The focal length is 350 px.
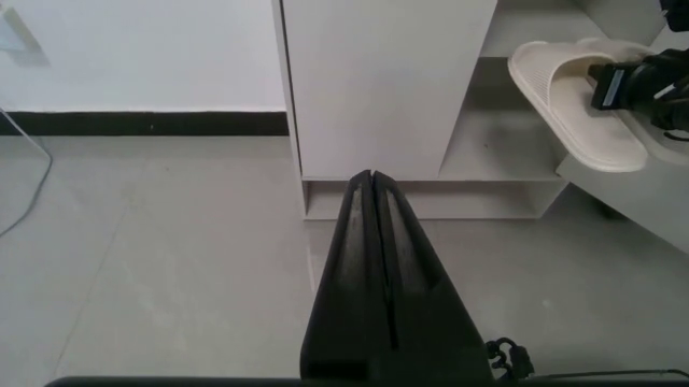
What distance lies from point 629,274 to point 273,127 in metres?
0.70

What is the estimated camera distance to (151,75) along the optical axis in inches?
25.06

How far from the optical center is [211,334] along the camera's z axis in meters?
0.52

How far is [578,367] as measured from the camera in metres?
0.51

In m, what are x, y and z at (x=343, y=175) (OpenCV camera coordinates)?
(0.005, -0.036, 0.530)

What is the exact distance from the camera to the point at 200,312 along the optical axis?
0.54 m

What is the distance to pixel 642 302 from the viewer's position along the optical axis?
1.850 ft

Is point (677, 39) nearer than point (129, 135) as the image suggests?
Yes

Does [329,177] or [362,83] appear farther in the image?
[329,177]

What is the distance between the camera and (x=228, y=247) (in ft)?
1.97

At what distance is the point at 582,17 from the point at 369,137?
0.34m

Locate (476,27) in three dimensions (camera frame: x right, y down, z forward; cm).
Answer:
(14.0, -17.8, 35.6)

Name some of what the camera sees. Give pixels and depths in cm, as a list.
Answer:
- slippers (570, 91): 33.3 cm

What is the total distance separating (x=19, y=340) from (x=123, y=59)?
47.3cm

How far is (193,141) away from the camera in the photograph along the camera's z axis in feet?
2.37

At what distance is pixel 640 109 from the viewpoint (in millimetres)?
279

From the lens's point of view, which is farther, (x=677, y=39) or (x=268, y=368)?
(x=268, y=368)

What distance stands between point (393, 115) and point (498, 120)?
254 millimetres
